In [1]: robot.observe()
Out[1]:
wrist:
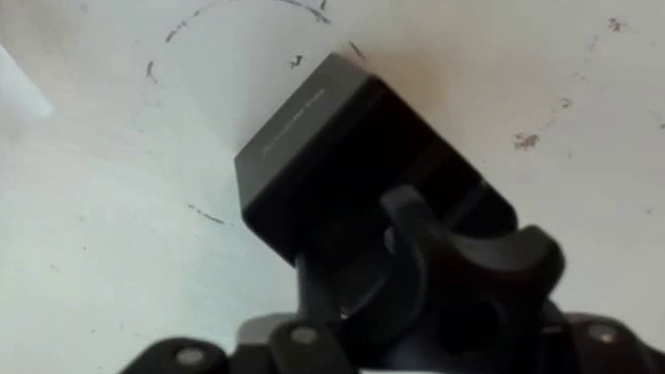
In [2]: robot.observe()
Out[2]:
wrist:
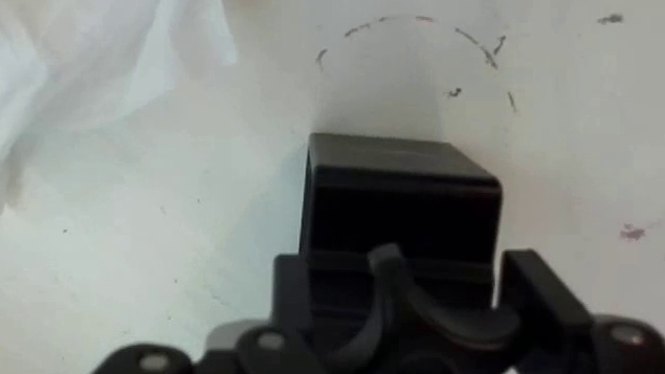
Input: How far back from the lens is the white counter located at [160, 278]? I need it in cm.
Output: 25.7 centimeters, roughly.
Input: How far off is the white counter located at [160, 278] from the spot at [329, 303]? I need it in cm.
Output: Estimated: 8.9 centimeters.
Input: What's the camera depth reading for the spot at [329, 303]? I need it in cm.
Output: About 18.8 centimeters.
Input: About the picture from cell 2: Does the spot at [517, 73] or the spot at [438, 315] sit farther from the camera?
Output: I'd go with the spot at [517, 73].
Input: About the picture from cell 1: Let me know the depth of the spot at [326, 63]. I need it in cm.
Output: Roughly 23.3 centimeters.
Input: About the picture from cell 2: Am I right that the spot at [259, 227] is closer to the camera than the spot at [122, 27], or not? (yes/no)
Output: No.
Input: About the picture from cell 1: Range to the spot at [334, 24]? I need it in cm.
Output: Depth: 23.6 centimeters.
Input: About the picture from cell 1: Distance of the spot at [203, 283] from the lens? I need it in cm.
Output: 25.3 centimeters.
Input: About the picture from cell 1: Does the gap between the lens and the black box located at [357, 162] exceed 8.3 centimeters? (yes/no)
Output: Yes.
